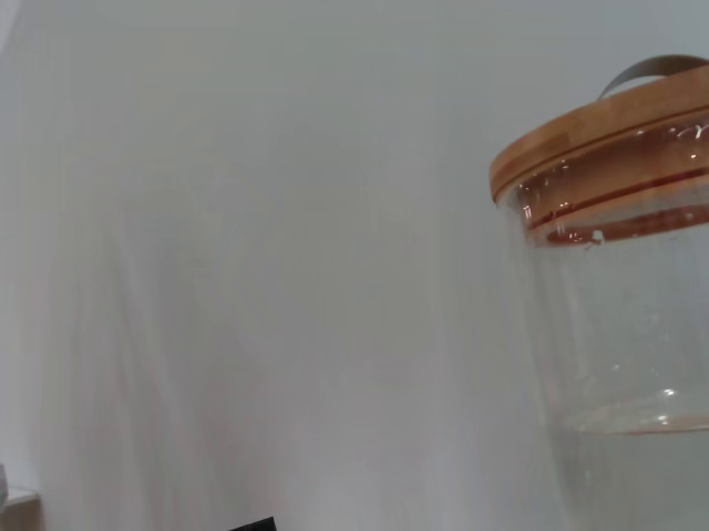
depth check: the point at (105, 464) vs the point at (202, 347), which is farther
point at (105, 464)
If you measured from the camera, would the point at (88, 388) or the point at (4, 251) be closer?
point at (88, 388)
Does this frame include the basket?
No
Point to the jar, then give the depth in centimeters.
(620, 333), 26.4 cm
